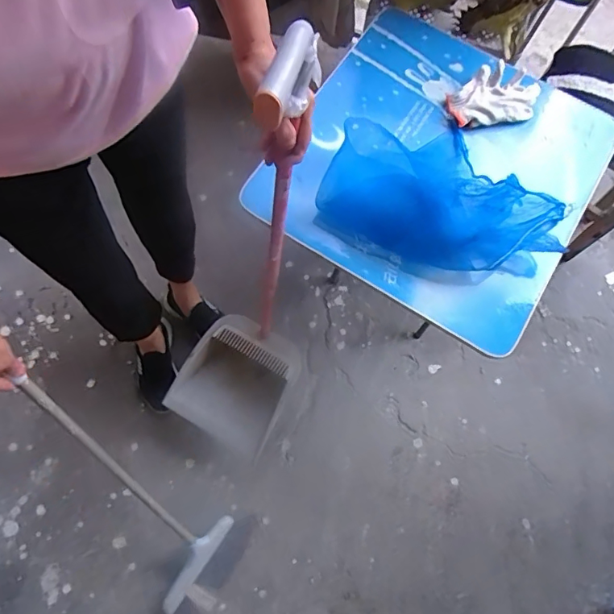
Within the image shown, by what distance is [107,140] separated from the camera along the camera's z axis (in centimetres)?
60.1

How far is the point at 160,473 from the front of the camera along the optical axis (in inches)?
47.02

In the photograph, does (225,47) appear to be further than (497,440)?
Yes

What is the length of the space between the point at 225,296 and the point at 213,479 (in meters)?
0.51

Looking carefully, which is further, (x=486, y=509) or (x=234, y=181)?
(x=234, y=181)

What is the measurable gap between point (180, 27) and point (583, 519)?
1.38 metres

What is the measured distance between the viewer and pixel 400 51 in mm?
1012

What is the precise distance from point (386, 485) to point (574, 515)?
47.9cm

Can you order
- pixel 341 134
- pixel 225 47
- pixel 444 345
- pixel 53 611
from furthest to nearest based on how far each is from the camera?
pixel 225 47 > pixel 444 345 > pixel 53 611 > pixel 341 134

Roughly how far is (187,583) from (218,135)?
1220 millimetres

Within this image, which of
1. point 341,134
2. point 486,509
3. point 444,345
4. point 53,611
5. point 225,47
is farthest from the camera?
point 225,47

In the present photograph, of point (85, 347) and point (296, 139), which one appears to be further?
point (85, 347)

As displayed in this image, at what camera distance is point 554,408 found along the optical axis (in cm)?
131.9

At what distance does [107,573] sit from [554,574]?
106.3 cm

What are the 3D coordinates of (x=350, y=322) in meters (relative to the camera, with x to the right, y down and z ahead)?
(0.124, 0.044, 1.366)

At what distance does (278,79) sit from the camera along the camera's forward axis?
1.380ft

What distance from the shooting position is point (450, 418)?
1.29 meters

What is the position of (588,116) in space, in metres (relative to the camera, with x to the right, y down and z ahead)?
(0.579, -0.392, 0.998)

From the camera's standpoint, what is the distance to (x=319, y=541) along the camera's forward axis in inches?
46.57

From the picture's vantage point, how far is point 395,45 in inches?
39.56

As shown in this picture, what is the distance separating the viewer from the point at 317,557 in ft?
3.84

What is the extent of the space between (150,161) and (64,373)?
2.245 ft

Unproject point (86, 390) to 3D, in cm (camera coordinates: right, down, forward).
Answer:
(-56.8, 21.5, 125.2)
